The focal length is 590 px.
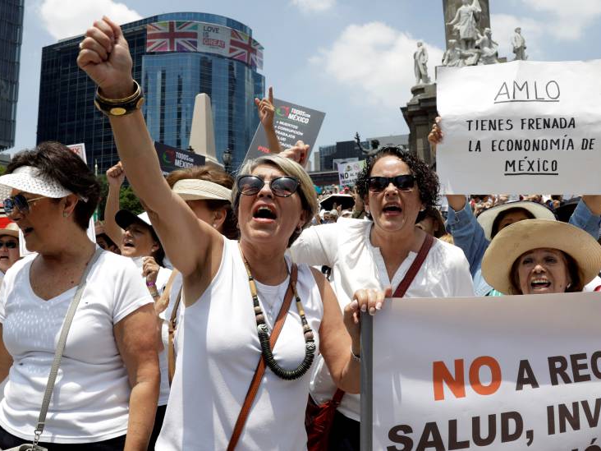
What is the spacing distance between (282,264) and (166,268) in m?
1.63

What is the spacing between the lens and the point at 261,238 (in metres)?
1.99

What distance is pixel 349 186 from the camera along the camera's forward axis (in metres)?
16.1

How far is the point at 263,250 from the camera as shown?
80.4 inches

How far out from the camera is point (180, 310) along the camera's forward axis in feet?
6.54

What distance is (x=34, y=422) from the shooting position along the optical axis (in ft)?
6.86

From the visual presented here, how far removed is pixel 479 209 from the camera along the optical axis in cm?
1005

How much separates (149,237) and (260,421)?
84.1 inches

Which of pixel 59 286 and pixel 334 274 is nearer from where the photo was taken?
pixel 59 286

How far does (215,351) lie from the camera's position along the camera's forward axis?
184 centimetres

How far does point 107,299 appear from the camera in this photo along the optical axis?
7.10 feet

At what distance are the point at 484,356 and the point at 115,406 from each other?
1.42 metres

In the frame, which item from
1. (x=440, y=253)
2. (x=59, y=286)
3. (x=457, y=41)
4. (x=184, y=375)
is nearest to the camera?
(x=184, y=375)

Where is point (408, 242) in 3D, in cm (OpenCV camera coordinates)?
(51, 8, 280)

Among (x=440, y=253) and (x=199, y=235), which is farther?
(x=440, y=253)

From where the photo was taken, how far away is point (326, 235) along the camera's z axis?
2868 millimetres

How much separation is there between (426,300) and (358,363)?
1.25 feet

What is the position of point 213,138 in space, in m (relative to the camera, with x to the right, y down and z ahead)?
(-5.73, -5.70, 38.63)

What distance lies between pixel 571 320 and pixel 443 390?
2.14 feet

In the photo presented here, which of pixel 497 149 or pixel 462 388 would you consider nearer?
pixel 462 388

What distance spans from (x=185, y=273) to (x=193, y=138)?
3618 centimetres

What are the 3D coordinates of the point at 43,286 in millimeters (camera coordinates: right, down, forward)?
(-989, 234, 2243)

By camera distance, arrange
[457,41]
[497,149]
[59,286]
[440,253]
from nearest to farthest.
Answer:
[59,286] < [440,253] < [497,149] < [457,41]
